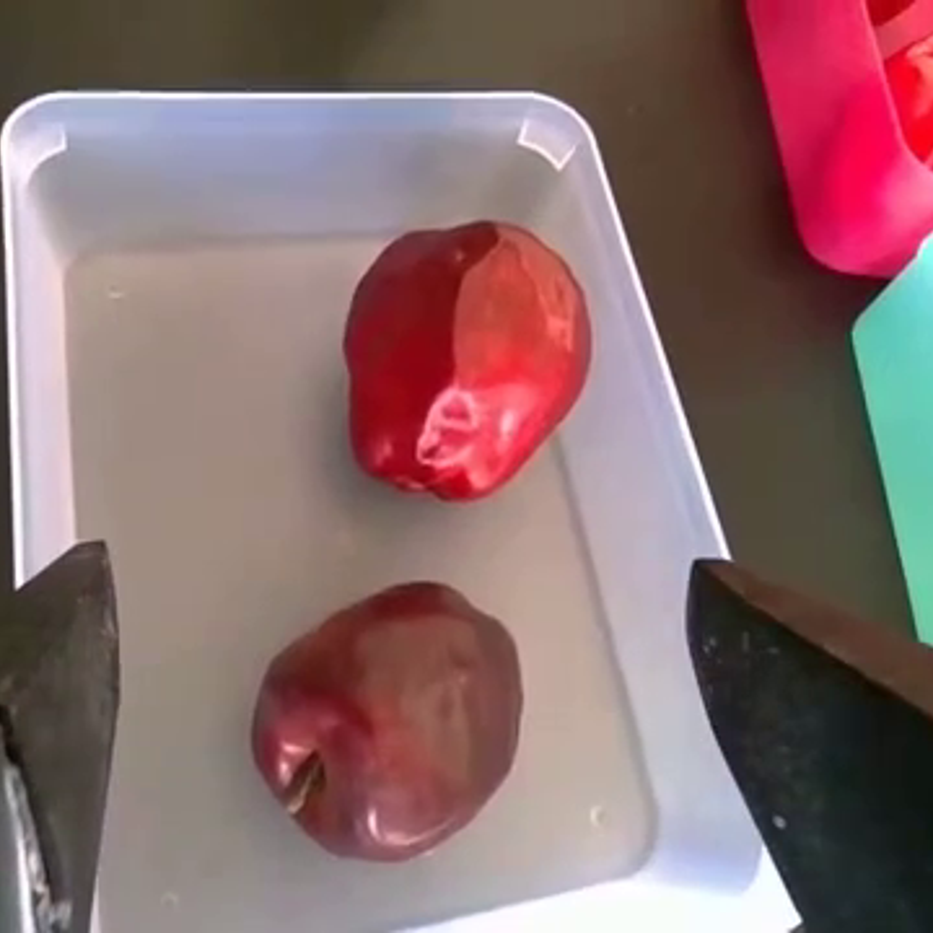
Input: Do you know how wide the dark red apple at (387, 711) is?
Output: 7.6 cm
